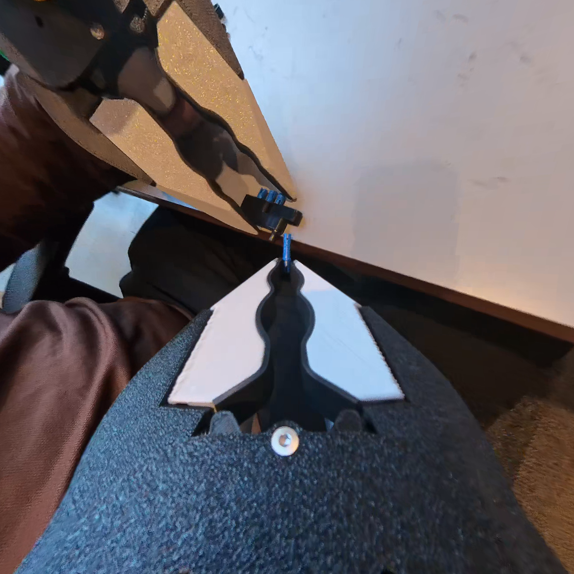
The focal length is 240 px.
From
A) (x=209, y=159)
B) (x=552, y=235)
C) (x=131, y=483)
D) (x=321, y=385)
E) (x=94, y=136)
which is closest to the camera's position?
(x=131, y=483)

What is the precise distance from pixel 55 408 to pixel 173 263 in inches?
8.19

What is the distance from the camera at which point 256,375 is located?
0.070m

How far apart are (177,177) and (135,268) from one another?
0.979ft

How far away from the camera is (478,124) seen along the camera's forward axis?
120 mm

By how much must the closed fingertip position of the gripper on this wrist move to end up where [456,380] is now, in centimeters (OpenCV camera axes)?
(14.7, 9.5, 5.6)

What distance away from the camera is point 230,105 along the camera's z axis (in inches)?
4.96

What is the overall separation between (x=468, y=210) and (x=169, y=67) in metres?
0.161

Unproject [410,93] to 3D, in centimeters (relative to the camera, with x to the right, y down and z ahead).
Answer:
(7.1, -11.1, 13.8)

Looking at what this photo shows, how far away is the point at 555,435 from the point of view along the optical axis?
58.4cm

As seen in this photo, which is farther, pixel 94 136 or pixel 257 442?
pixel 94 136

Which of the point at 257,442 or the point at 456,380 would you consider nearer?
the point at 257,442

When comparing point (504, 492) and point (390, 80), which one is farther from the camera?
point (390, 80)

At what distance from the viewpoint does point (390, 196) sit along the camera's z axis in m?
0.132

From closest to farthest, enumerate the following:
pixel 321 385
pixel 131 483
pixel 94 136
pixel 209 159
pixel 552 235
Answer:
pixel 131 483 < pixel 321 385 < pixel 552 235 < pixel 94 136 < pixel 209 159

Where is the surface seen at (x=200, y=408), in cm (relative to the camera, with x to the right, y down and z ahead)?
(-2.2, 3.1, 6.2)

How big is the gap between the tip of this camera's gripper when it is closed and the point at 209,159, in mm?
122

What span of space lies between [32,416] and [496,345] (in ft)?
1.133

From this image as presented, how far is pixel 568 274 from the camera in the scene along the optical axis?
9.6 cm

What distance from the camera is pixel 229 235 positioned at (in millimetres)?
340

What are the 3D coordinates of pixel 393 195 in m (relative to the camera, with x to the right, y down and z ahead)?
(0.058, -0.050, 0.132)

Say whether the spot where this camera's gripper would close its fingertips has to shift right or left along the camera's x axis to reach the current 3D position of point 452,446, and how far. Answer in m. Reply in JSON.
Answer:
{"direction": "right", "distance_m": 0.038}

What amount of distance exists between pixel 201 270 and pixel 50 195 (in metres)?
0.169

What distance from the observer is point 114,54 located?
0.119 meters

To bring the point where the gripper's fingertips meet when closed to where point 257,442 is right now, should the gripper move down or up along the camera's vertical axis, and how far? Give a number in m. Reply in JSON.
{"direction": "down", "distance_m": 0.047}

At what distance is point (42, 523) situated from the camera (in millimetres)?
134

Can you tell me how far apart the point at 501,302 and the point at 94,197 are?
36.6 cm
